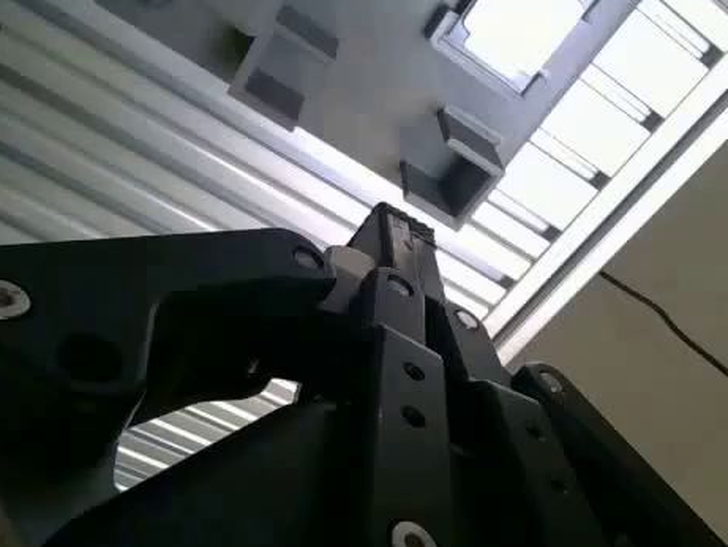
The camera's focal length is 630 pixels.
1. Give me the depth of the spot at pixel [621, 152]. Report lengths in cm. Roughly is fine. Return JSON.
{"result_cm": 33}
2. So how far away from us is the spot at pixel [654, 199] in this picture, in cm? Roughly is fine. Return JSON.
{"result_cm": 34}
3. How far away from the viewer does the spot at pixel [668, 394] sit, in cm? Roughly is fine. Return JSON.
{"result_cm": 154}
4. The spot at pixel [627, 309] or the spot at pixel [40, 73], farther from camera? Return JSON.
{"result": "spot at pixel [627, 309]"}
5. The spot at pixel [65, 252] is how far from the camera, in cm? Roughly is fine. Return JSON.
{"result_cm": 8}
